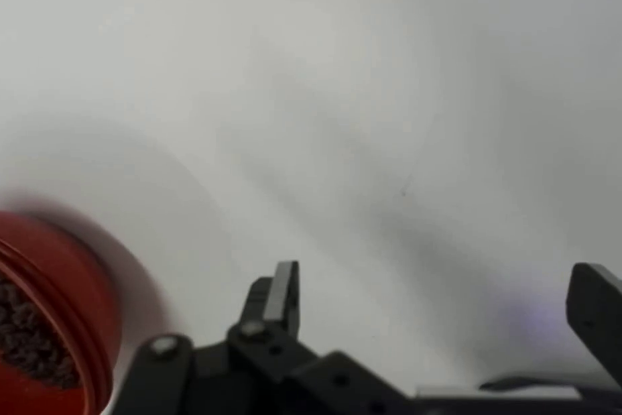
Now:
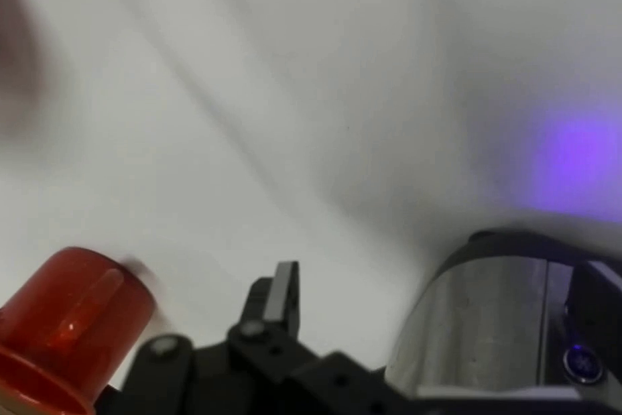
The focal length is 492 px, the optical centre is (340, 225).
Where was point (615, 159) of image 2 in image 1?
[546, 327]
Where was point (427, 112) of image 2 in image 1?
[420, 318]
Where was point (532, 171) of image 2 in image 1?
[499, 342]
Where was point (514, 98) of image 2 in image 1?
[470, 302]
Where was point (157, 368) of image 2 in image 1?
on the gripper
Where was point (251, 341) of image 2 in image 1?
on the gripper
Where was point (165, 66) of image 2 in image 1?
hidden
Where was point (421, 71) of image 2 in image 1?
[409, 295]
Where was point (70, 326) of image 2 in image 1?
out of view
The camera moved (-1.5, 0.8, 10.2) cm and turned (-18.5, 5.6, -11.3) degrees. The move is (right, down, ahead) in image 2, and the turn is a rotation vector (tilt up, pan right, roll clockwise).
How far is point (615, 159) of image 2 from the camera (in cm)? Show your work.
In image 1: (546, 327)
Lens distortion: small
Corrected for the turn = (546, 327) rotated by (18.5, -5.6, 11.3) degrees = (480, 198)
Disparity in x = 480 - 615 = -135 px
Pixels from centre = 480 - 340 = 140 px
Depth = (focal length * move right - pixels from centre * move ahead) / disparity = (492 * (-1.5) - 140 * 10.2) / (-135) = (-738 - 1428) / (-135) = -2166 / (-135) = 16.0 cm
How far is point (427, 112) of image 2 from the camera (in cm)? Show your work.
In image 1: (420, 318)
Lens distortion: small
Corrected for the turn = (420, 318) rotated by (18.5, -5.6, 11.3) degrees = (367, 167)
Disparity in x = 367 - 427 = -60 px
Pixels from centre = 367 - 340 = 27 px
Depth = (focal length * move right - pixels from centre * move ahead) / disparity = (492 * (-1.5) - 27 * 10.2) / (-60) = (-738 - 275.4) / (-60) = -1013.4 / (-60) = 16.9 cm
